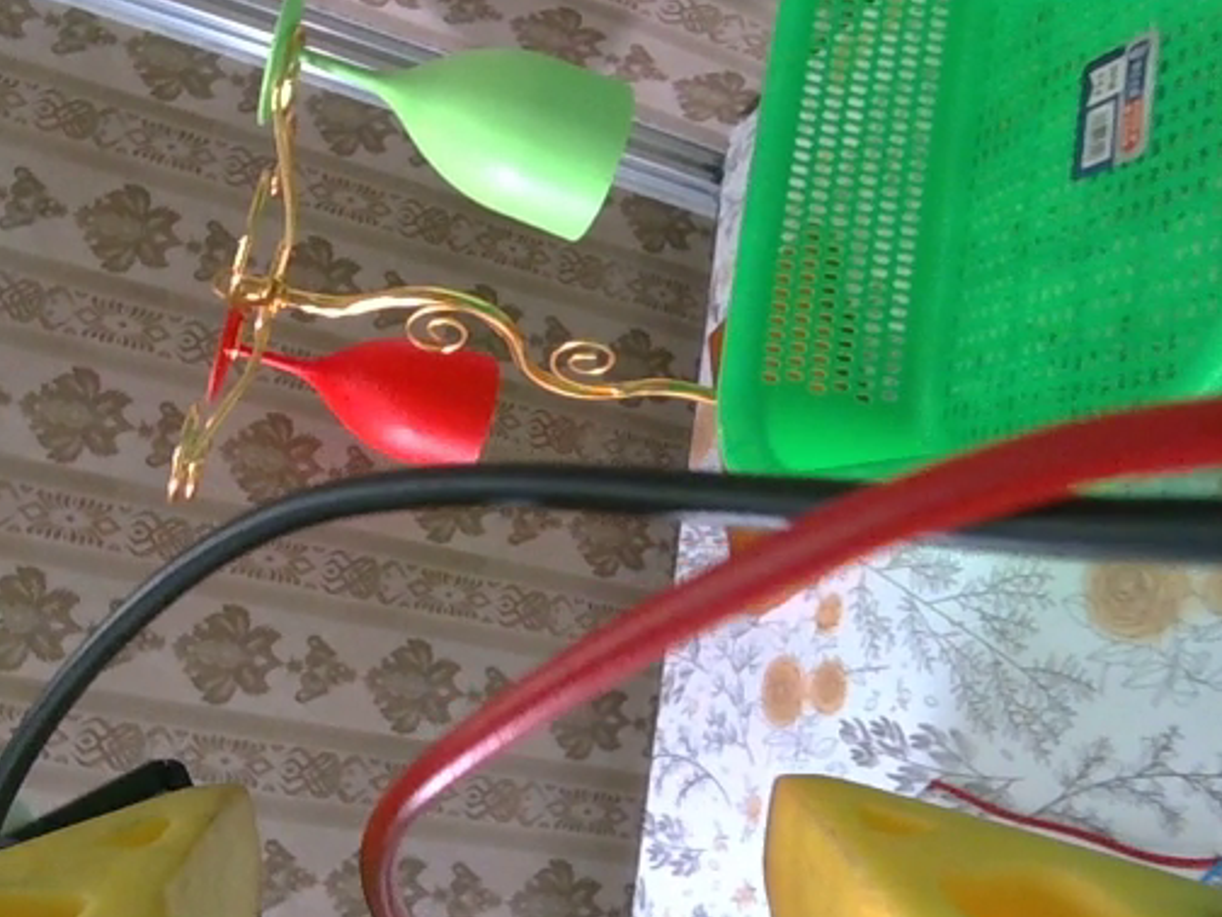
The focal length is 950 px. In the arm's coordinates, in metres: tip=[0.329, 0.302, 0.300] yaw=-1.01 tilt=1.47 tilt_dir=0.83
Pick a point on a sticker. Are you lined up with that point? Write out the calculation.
Sticker: at (1114, 76)
Going straight down, the gripper lands: right of the picture
Offset right in the picture ~ 0.041 m, after correcting for the viewing angle (in raw pixels, the point is left of the landing spot)
Offset up in the picture ~ 0.352 m
Picture right, in the arm's axes = (cos(yaw), sin(yaw)) = (cos(-1.01), sin(-1.01)) = (0.532, -0.847)
Picture up, in the arm's axes = (-sin(yaw), cos(yaw)) = (0.847, 0.532)
Move = offset right * picture right + offset up * picture up = 0.041 * (0.532, -0.847) + 0.352 * (0.847, 0.532) = (0.320, 0.153) m
New position = tip + move = (0.329, 0.302) + (0.320, 0.153) = (0.649, 0.455) m
Length of the move = sqrt(0.320**2 + 0.153**2) = 0.355 m
Lined up (within 0.02 m)? 0.355 >= 0.02, so no
